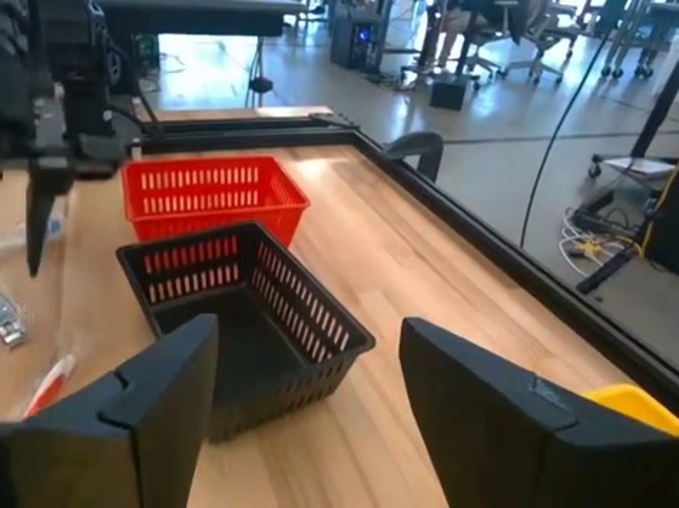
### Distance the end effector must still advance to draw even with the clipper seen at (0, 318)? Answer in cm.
19.8 centimetres

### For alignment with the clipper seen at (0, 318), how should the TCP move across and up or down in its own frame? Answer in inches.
8.2 inches left / 4.1 inches down

